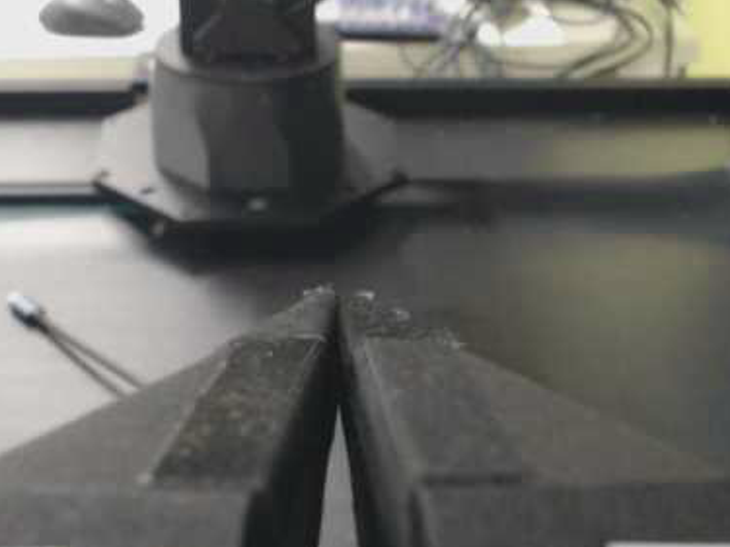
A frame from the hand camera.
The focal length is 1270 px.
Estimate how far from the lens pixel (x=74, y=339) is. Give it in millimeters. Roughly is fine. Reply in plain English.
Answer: Roughly 608 mm from the viewpoint.
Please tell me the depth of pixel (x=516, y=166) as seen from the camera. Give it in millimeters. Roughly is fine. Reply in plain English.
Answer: Close to 806 mm.
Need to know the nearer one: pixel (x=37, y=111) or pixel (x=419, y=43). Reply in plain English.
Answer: That would be pixel (x=37, y=111).
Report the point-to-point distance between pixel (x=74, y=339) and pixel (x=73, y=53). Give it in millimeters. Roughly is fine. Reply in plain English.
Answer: Around 456 mm, point to point.
